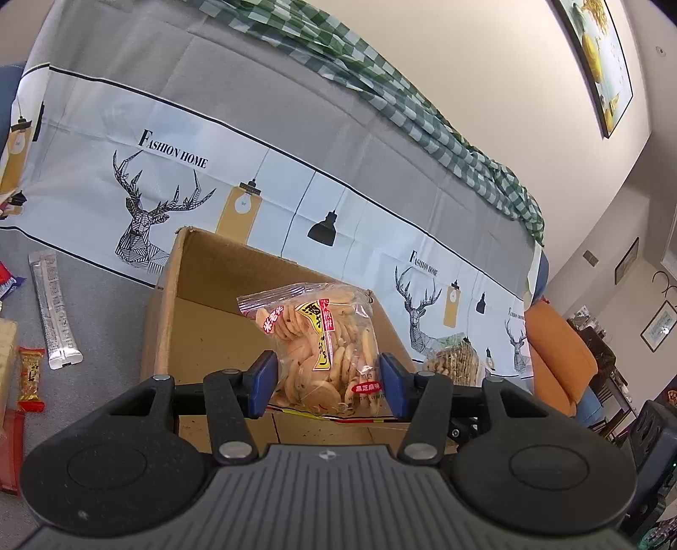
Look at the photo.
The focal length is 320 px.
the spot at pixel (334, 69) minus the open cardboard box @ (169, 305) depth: 10.1 inches
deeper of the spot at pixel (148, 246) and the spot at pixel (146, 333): the spot at pixel (148, 246)
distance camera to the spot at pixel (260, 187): 20.7 inches
